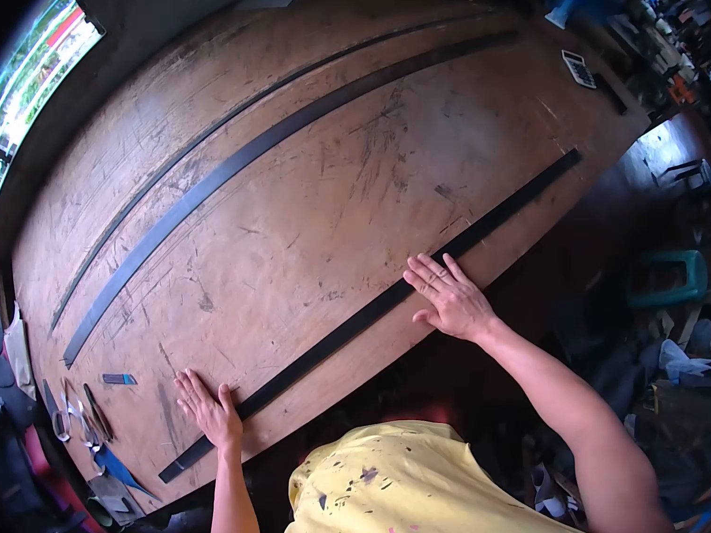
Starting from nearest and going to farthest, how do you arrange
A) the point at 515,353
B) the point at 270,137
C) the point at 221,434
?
the point at 515,353, the point at 221,434, the point at 270,137

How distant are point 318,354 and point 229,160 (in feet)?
1.38

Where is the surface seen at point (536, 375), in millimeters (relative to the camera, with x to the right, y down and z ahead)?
(243, 147, 317)

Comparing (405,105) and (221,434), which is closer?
(221,434)

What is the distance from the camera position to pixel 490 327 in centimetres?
42.0

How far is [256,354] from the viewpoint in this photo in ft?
1.59

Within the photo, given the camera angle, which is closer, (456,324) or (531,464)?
(456,324)

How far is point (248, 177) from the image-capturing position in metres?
0.52

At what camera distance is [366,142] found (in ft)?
1.73

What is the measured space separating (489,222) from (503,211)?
4.2 centimetres

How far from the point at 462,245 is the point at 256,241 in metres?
0.38

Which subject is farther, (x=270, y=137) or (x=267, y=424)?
(x=270, y=137)

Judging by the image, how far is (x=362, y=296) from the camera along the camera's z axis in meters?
0.49

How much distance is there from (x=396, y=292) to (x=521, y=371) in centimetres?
24.4

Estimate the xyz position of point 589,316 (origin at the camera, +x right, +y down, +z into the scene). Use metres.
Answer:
(1.193, 0.243, 1.110)

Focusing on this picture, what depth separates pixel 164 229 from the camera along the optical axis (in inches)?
20.20

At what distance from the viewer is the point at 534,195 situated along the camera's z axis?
506 millimetres

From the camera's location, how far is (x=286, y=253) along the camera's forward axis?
0.51 m

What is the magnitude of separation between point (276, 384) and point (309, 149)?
44.3cm

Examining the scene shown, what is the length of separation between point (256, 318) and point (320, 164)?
1.001 ft

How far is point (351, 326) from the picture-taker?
1.605ft

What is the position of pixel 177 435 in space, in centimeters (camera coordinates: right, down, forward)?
(-40.0, 35.0, 45.7)

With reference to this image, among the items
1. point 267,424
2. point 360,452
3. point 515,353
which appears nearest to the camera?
point 360,452
